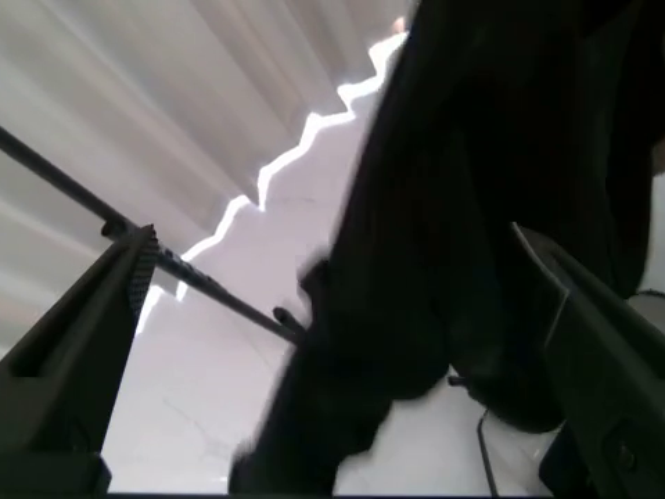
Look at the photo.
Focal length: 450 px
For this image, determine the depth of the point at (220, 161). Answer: 1.37 metres
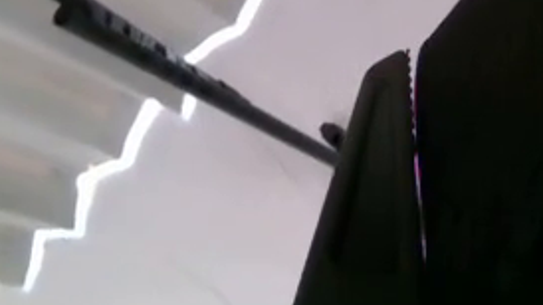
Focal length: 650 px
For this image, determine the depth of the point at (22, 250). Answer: 1.59 metres
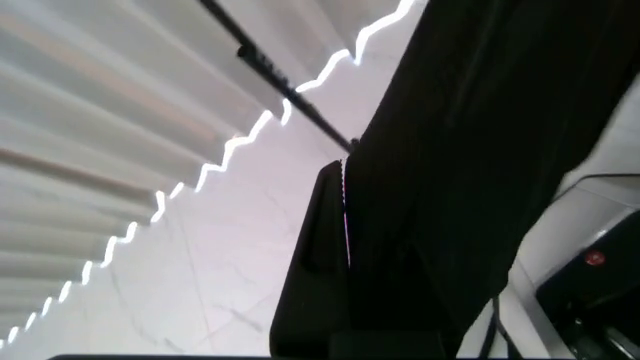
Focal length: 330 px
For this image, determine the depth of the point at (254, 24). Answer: 1.16 metres
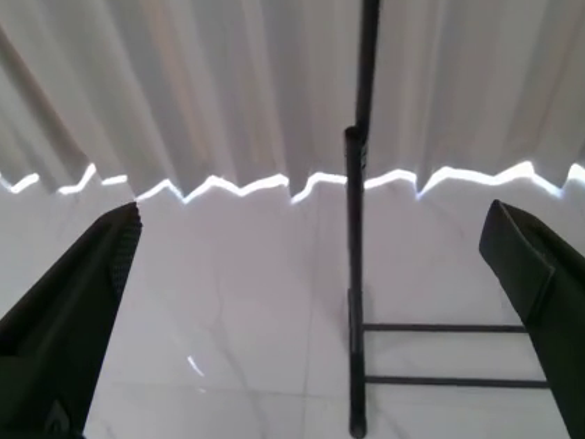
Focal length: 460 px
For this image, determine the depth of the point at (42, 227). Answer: 1.53 metres
